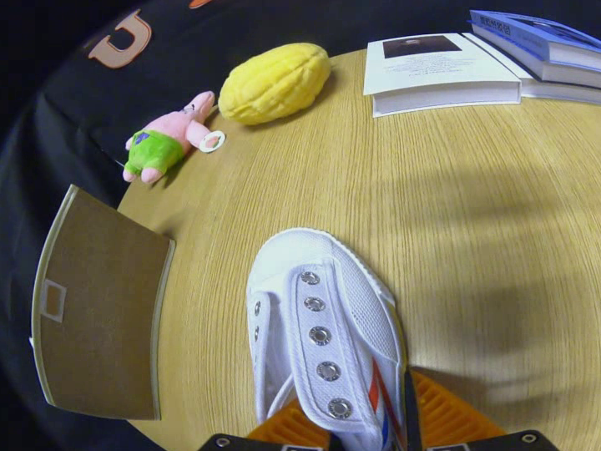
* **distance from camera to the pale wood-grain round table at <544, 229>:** 14.3 cm
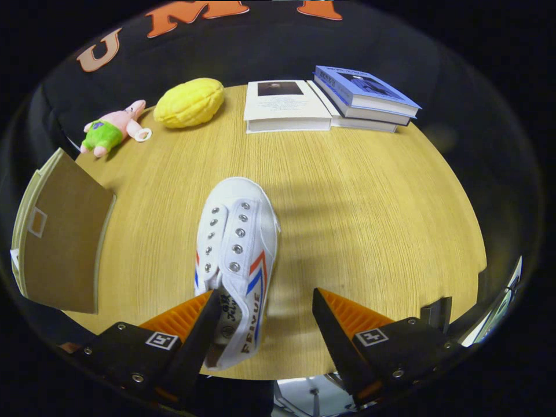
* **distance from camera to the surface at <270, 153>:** 32.9 cm
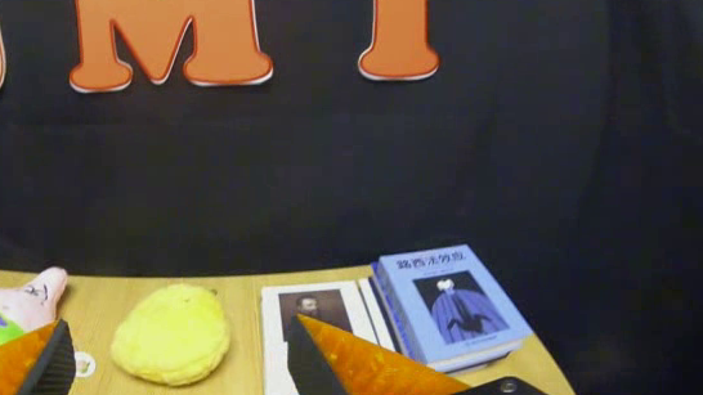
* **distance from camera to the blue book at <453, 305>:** 55.8 cm
